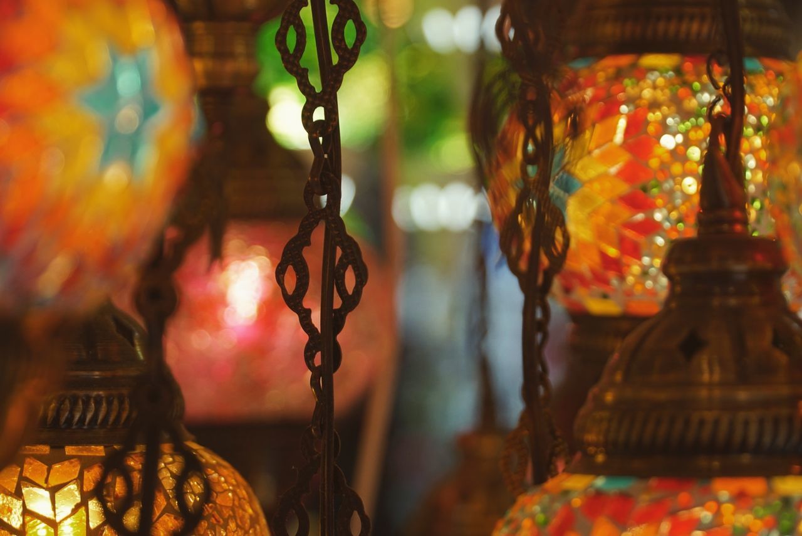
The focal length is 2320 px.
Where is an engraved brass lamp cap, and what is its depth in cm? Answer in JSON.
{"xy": [99, 384], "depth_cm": 116.4}
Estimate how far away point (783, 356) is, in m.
1.03
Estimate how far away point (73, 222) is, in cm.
91.8
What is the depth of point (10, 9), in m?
0.88
